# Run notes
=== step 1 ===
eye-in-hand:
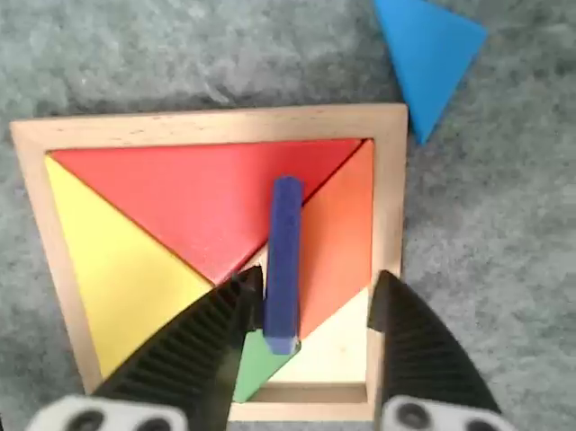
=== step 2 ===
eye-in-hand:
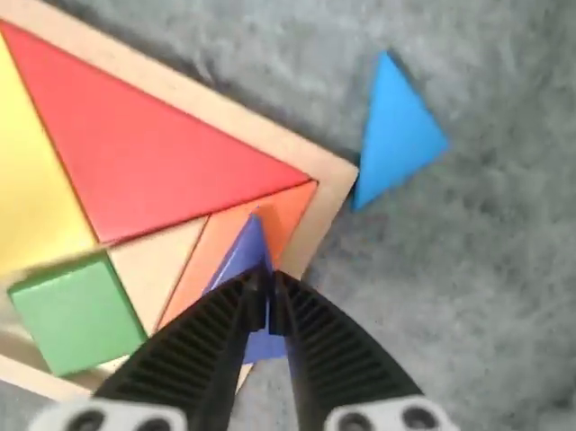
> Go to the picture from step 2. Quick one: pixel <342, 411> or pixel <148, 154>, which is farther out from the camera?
pixel <148, 154>
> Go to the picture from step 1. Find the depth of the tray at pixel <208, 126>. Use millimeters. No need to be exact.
123
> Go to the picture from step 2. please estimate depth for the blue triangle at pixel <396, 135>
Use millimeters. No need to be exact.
122
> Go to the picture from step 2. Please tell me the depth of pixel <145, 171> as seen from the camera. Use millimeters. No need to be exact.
124
